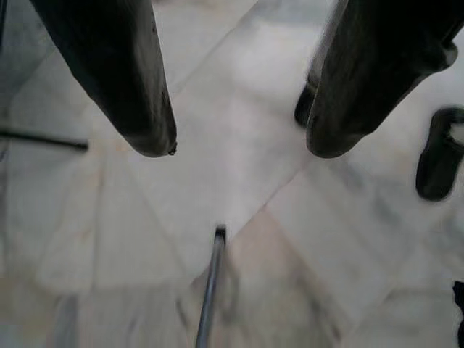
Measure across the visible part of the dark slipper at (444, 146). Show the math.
Real size ~ 17.7 cm
Edge pixels: (428, 199), (456, 107)
Apparent size = sqrt((456 - 428)**2 + (199 - 107)**2) = 96 px
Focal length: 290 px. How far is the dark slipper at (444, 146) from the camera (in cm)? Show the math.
Distance from the camera = focal length * real size / apparent size = 290 * 17.7 / 96 = 53.5 cm
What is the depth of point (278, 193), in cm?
57.2
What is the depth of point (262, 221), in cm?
56.6
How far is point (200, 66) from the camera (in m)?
0.61
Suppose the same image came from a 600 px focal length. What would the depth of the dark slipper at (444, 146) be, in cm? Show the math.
Distance from the camera = focal length * real size / apparent size = 600 * 17.7 / 96 = 110.6 cm
